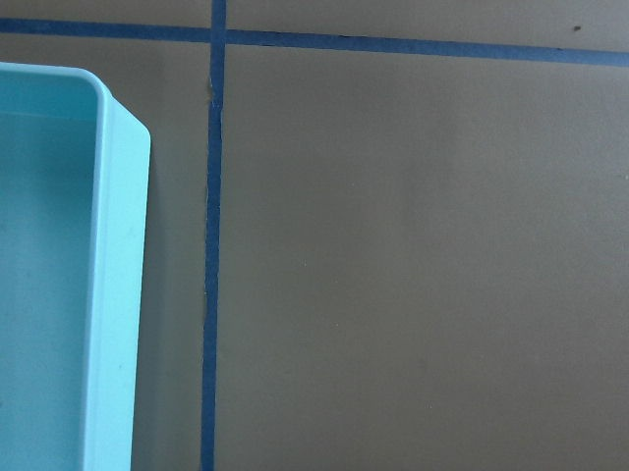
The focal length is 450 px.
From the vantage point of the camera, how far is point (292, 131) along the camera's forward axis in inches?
13.15

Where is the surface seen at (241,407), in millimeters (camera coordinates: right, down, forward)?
(-56, 132, 344)

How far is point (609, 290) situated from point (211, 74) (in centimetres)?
34.5

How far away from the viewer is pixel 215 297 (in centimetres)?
33.8

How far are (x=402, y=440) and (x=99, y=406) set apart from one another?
0.221 m

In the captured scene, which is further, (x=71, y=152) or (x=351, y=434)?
(x=351, y=434)

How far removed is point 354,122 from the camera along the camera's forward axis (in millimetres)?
336

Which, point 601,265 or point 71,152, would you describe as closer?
point 71,152

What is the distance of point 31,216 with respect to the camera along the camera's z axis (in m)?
0.325

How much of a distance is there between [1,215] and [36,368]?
0.114 m

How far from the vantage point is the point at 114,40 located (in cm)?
32.4

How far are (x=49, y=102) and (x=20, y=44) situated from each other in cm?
7.8

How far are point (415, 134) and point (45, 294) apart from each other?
0.294 metres

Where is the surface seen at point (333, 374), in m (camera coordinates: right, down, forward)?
(0.014, 0.107, 0.346)

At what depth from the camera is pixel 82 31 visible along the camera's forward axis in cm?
32.3

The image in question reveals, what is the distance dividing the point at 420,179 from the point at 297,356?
163 mm

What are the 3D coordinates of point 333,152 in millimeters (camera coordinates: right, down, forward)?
(13, -60, 336)

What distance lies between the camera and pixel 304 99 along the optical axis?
1.092 ft

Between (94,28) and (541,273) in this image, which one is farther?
(541,273)

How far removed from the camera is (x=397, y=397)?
0.349 m

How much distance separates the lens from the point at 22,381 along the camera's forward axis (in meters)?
0.330
